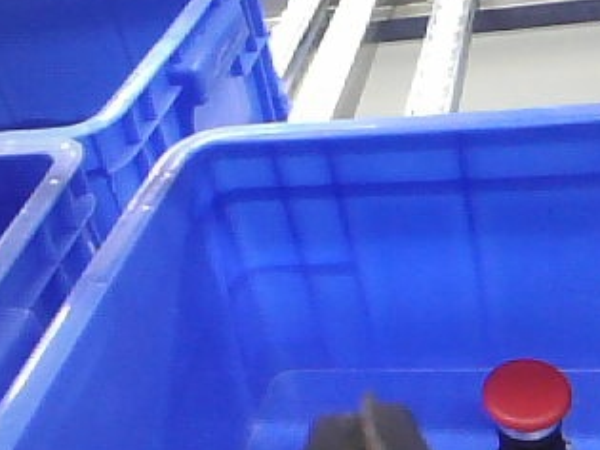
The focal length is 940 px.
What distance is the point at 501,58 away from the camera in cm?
100.0

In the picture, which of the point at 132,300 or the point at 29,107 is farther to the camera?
the point at 29,107

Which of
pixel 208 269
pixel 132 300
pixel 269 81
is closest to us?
pixel 132 300

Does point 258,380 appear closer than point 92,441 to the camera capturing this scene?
No

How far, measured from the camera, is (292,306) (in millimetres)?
523

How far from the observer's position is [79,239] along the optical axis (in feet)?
1.597

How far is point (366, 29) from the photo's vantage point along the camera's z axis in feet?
3.093

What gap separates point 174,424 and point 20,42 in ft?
1.719

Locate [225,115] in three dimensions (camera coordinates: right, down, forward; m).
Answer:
(-0.053, -0.079, 0.677)

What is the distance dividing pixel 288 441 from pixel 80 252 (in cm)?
15.0

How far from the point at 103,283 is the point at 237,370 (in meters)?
0.143

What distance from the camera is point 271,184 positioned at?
1.562 ft

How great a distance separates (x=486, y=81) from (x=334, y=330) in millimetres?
499

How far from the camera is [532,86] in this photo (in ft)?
3.024

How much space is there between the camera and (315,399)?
0.532 metres

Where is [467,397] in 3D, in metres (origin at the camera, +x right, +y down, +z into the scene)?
(0.092, 0.094, 0.510)

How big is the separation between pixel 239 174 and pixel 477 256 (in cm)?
12.8

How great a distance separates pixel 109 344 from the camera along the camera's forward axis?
38.7cm

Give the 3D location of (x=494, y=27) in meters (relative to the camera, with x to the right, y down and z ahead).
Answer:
(0.224, -0.227, 1.073)

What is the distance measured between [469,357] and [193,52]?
266 millimetres

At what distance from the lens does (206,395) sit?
1.555 feet

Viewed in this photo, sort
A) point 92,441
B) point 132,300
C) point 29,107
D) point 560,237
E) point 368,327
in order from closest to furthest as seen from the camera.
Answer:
point 92,441 → point 132,300 → point 560,237 → point 368,327 → point 29,107

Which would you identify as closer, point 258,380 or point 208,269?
point 208,269
